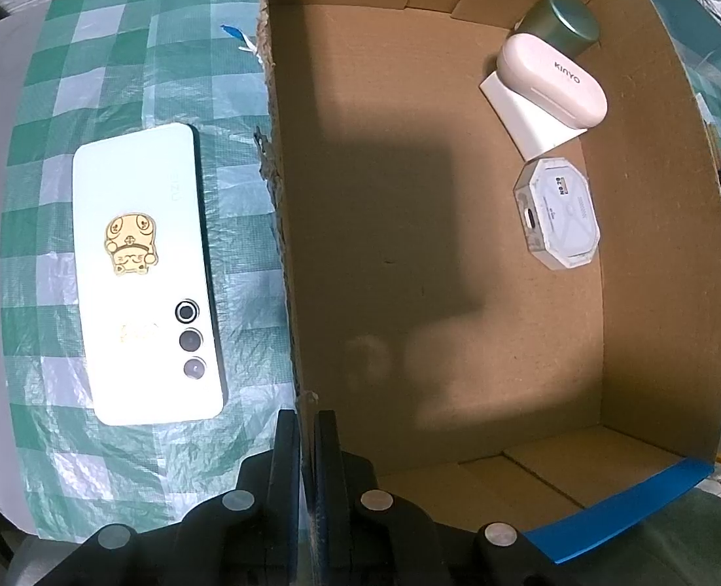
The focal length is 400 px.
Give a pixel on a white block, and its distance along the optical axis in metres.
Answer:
[527,120], 0.214 metres

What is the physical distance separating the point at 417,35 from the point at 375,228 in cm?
14.2

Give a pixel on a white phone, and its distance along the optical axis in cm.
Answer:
(147, 282), 18.8 cm

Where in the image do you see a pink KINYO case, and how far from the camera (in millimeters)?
(552, 79), 186 millimeters

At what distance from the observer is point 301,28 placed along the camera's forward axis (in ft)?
0.693

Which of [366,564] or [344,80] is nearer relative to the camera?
[366,564]

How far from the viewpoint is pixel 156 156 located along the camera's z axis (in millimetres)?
190

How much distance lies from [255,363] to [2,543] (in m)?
1.012

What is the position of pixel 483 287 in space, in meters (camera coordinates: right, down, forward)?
(0.074, -0.004, 0.231)

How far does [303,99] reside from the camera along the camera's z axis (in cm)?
21.1

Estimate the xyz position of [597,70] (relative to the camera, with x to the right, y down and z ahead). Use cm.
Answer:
(16.6, -15.0, 20.7)

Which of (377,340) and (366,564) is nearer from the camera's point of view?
(366,564)

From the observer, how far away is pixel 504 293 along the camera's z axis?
235 millimetres

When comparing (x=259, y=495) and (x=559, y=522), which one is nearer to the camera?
(x=259, y=495)

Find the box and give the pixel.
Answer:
(282,202)

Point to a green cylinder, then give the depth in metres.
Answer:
(562, 19), 0.184 metres

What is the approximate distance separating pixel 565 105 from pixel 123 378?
29.3cm

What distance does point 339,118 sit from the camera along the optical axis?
0.215 meters

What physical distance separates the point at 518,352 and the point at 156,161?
0.786 ft

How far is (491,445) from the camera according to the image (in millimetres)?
232

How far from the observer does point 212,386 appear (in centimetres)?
19.5

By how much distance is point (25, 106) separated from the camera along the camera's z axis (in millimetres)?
172
